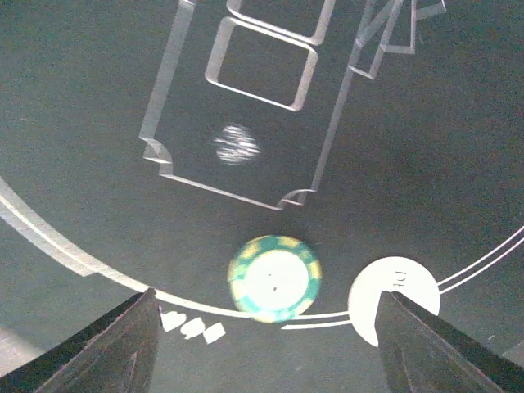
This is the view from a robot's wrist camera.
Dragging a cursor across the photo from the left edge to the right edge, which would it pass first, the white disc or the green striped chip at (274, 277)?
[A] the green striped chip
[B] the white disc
[A]
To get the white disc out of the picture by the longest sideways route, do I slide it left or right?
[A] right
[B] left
[B]
